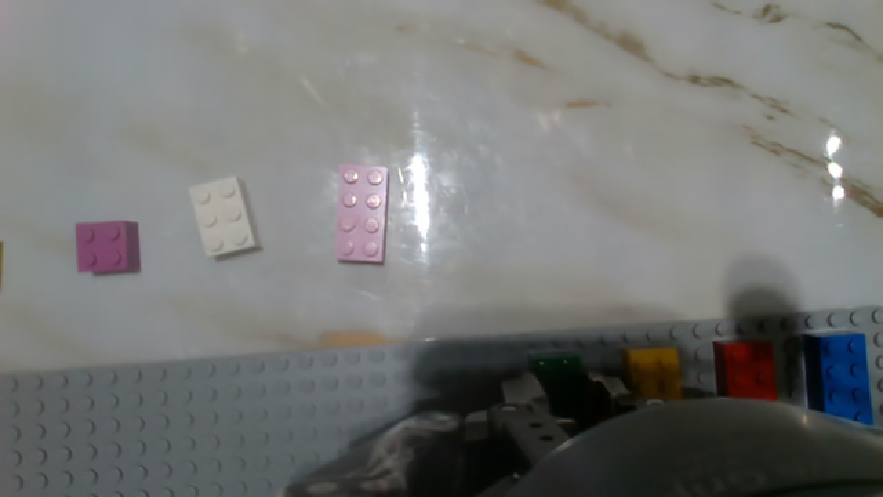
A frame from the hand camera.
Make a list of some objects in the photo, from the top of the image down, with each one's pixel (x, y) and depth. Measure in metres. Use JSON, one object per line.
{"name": "pink lego brick", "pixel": [362, 200], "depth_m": 0.209}
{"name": "white lego brick", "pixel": [222, 216], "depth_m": 0.206}
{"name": "pink lego brick", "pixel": [111, 246], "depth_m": 0.204}
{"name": "red lego brick", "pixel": [745, 369], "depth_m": 0.211}
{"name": "yellow lego brick", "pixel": [650, 373], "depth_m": 0.207}
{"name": "blue lego brick", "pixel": [838, 384], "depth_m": 0.212}
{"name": "gray lego baseplate", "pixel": [244, 425], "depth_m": 0.208}

